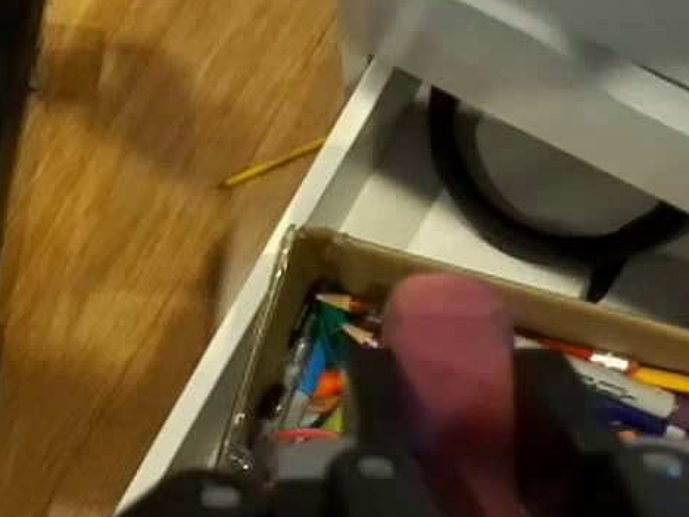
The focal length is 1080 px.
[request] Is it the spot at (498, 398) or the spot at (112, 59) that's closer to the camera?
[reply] The spot at (498, 398).
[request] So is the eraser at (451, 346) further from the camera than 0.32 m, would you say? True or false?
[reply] False.
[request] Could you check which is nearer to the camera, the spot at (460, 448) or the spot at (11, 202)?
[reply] The spot at (460, 448).
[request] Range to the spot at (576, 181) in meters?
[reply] 0.654 m.
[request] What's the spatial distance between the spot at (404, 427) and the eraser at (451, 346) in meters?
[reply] 0.034 m.
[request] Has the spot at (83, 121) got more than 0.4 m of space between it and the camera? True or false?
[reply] True.
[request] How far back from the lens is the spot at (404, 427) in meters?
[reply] 0.140 m.
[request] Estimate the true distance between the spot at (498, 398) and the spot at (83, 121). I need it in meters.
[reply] 0.941 m.
